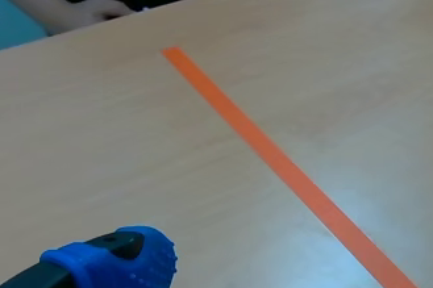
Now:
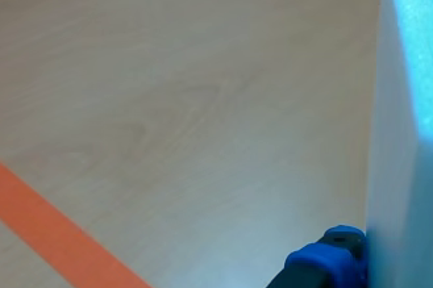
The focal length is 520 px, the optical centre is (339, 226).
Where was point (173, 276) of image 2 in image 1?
[336, 194]
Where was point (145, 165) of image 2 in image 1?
[326, 136]
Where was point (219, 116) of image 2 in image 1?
[368, 115]
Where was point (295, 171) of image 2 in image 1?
[405, 153]
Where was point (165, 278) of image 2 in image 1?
[332, 193]
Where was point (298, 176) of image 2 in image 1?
[406, 156]
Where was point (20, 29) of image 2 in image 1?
[259, 43]
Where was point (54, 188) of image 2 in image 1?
[280, 141]
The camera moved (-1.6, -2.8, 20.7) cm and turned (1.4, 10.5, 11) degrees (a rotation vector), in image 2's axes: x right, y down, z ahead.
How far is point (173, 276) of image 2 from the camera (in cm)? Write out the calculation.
In image 1: (336, 194)
Lens distortion: small
Without the rotation = (336, 194) rotated by (-1.4, -10.5, -11) degrees = (235, 217)
Shift in x = 235 - 173 = 62 px
Pixels from centre = 235 - 339 = -104 px
Depth = (focal length · move right - pixels from centre · move ahead) / shift = (520 · (-1.6) - (-104) · 20.7) / 62 = (-832 - (-2152.8)) / 62 = 1320.8 / 62 = 21.3 cm
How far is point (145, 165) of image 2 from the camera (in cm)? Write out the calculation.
In image 1: (326, 136)
Lens distortion: small
Without the rotation = (326, 136) rotated by (-1.4, -10.5, -11) degrees = (214, 160)
Shift in x = 214 - 145 = 69 px
Pixels from centre = 214 - 339 = -125 px
Depth = (focal length · move right - pixels from centre · move ahead) / shift = (520 · (-1.6) - (-125) · 20.7) / 69 = (-832 - (-2587.5)) / 69 = 1755.5 / 69 = 25.4 cm
